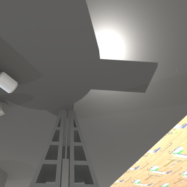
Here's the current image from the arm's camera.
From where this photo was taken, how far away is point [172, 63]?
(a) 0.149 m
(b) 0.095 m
b
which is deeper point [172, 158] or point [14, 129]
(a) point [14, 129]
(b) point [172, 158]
b
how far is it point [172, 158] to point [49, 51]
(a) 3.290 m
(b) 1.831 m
b
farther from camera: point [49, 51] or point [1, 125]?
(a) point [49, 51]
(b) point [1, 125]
b
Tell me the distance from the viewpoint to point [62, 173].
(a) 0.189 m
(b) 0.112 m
a
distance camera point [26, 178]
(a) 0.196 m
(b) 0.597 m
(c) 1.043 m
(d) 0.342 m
a
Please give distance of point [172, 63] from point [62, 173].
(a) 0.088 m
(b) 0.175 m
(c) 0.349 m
b
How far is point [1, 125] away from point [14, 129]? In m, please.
0.011 m
